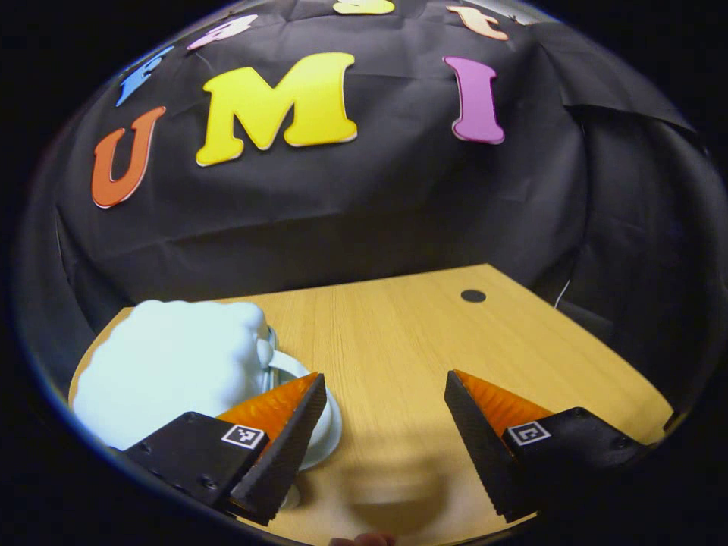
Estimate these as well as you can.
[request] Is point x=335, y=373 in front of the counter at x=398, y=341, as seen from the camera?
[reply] yes
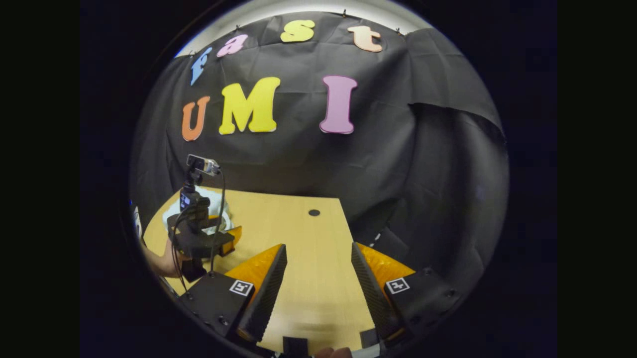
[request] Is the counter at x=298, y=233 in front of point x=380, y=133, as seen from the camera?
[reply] yes
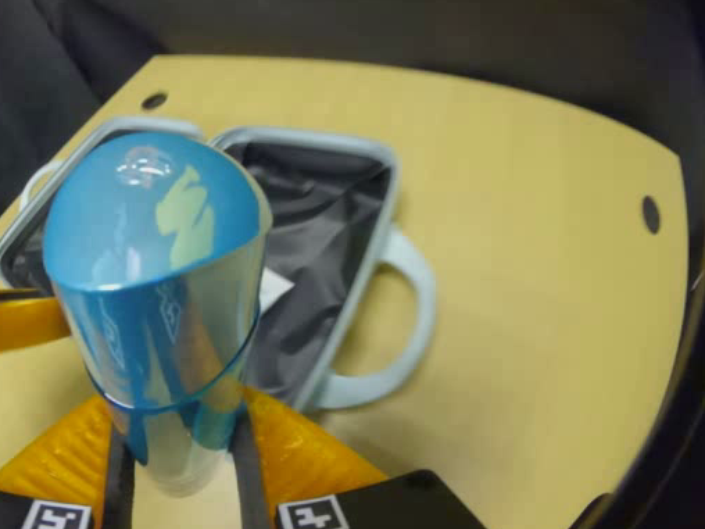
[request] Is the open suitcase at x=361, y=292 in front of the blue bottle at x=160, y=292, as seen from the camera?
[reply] no
